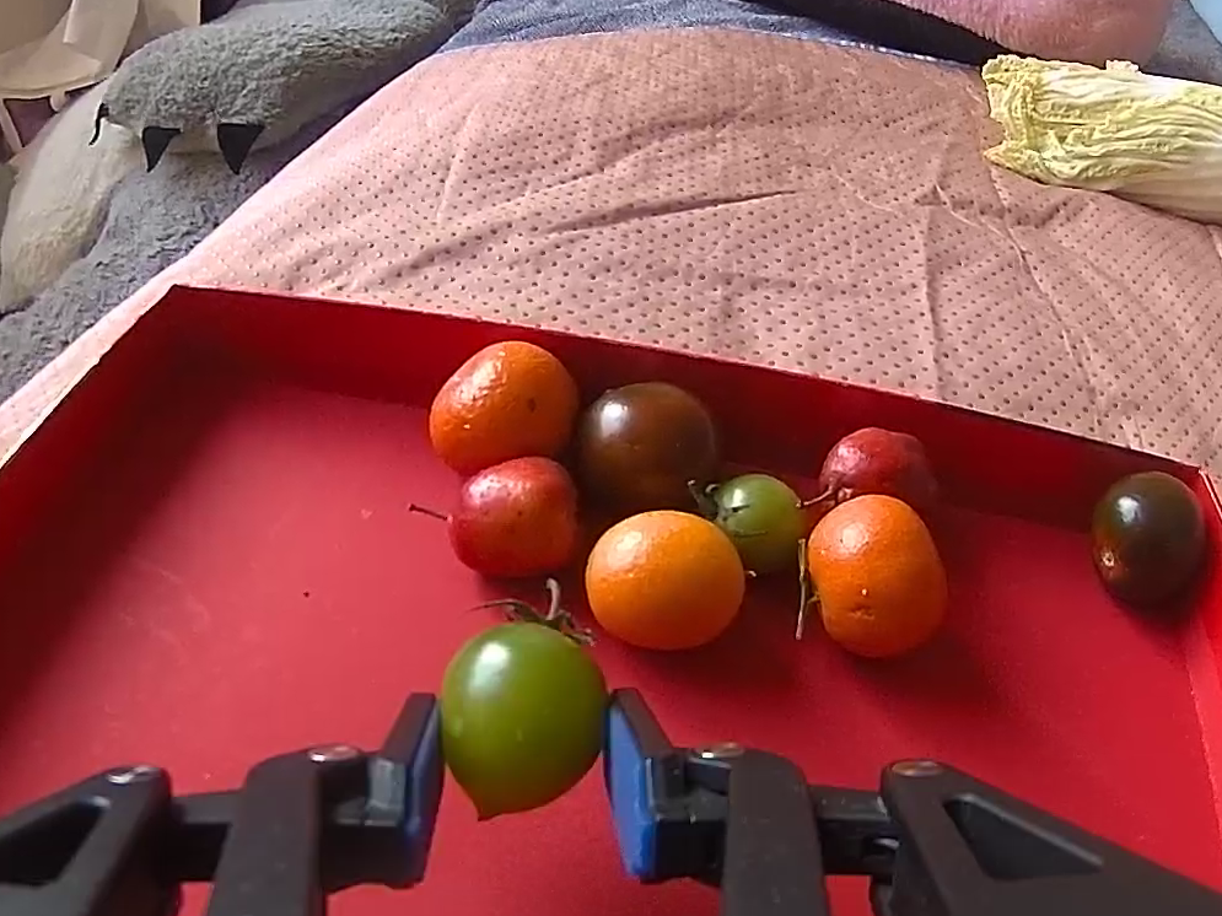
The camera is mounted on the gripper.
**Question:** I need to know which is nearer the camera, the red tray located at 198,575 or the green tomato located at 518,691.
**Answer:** The green tomato.

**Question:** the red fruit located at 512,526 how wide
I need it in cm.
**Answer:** About 3.1 centimetres.

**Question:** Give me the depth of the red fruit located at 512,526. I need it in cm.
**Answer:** Close to 21.4 centimetres.

